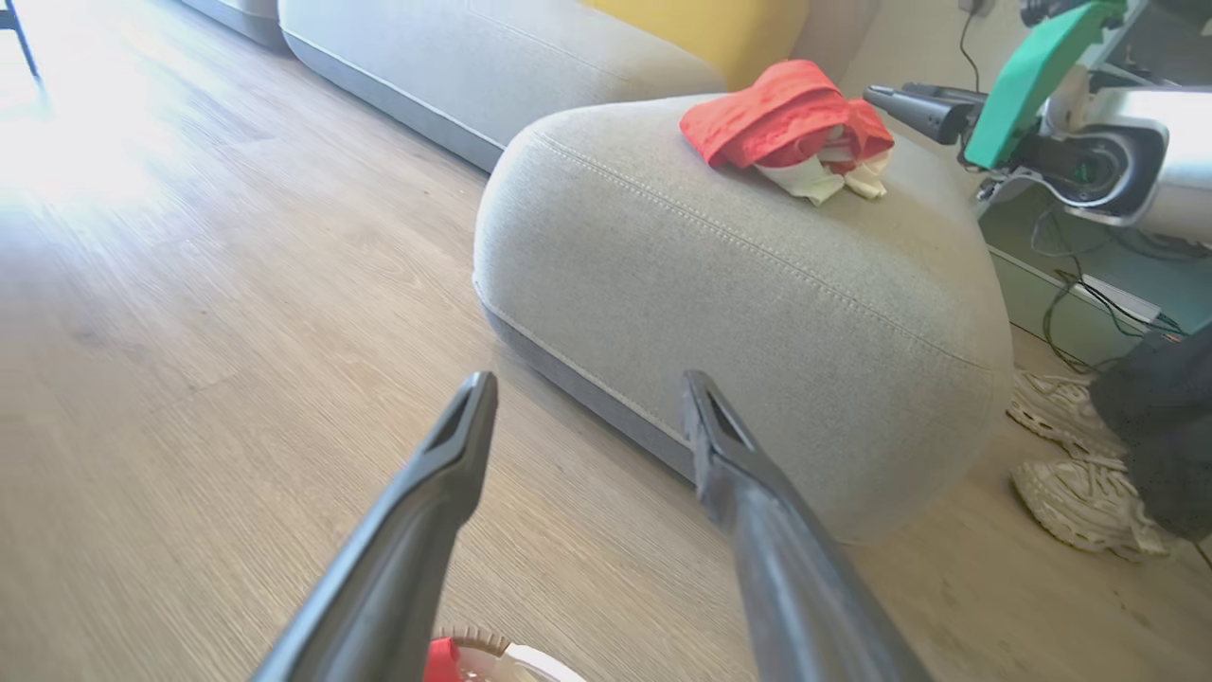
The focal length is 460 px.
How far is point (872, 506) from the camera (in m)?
0.435
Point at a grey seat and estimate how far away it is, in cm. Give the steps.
Position in the image: (719, 274)
Endpoints: (491, 176), (1009, 397)
Size in the image = sqrt((1009 - 491)^2 + (397 - 176)^2) = 563 px
Physical size: about 54.2 cm
Distance = focal length * physical size / size in the image = 460 * 54.2 / 563 = 44.3 cm
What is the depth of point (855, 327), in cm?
38.3
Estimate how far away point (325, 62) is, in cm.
117.9
